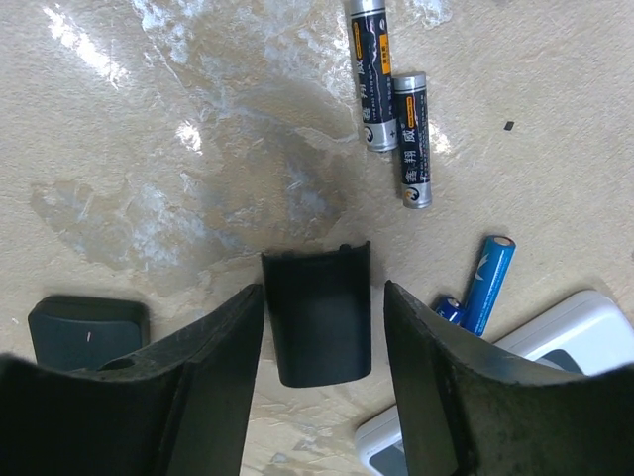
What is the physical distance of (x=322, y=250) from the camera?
0.476ft

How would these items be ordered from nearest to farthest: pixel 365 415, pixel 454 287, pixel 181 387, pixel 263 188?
pixel 181 387
pixel 263 188
pixel 454 287
pixel 365 415

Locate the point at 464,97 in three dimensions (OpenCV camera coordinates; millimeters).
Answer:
(44, -47, 124)

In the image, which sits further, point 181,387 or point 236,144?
point 236,144

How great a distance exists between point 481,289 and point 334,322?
0.193 feet

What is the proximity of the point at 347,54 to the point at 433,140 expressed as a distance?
3.9 centimetres

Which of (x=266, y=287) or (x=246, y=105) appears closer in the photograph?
(x=246, y=105)

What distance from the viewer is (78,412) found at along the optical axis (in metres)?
0.04

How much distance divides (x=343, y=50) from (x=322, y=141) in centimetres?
2.7

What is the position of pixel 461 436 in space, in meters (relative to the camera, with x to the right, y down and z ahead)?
(0.023, 0.033, 0.066)

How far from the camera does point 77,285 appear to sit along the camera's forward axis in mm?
143

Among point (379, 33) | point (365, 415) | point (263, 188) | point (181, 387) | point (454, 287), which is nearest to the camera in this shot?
point (181, 387)

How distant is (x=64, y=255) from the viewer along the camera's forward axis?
0.14 meters

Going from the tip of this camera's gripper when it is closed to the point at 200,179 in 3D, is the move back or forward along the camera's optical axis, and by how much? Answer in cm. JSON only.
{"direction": "back", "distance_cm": 2.1}

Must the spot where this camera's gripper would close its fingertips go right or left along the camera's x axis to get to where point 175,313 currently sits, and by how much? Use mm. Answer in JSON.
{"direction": "left", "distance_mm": 57}

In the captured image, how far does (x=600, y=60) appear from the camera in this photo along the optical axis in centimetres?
12.2

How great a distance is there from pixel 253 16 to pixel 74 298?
116 mm

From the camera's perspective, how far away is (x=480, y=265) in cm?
15.0

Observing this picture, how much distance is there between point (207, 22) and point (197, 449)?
107 millimetres

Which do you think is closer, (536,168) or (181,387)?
(181,387)

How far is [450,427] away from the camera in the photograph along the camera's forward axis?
70 millimetres

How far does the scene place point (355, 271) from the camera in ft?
0.47

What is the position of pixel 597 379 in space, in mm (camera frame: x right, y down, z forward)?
(27, 13, 38)

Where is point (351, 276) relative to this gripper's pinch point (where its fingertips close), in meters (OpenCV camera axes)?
(0.011, -0.006, -0.006)

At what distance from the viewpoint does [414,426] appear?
99mm

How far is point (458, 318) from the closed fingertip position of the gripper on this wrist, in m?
0.06

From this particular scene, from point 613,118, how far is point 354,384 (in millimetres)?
146
